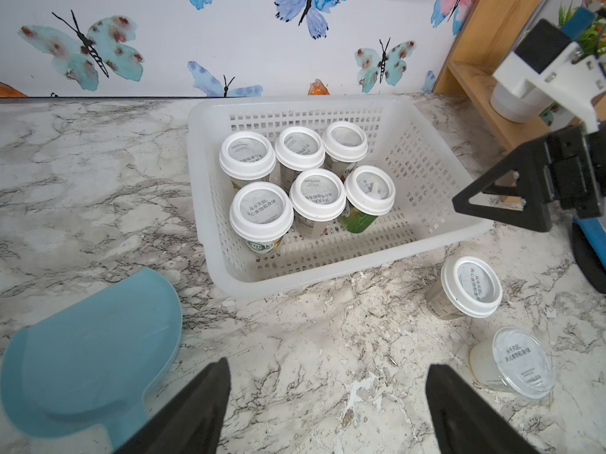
How far must the end effector move forward until its tips are level with the light blue scoop at pixel <86, 354>?
(1) 22.0cm
(2) 11.5cm
2
The light blue scoop at pixel <86, 354> right of the gripper?
(1) No
(2) Yes
1
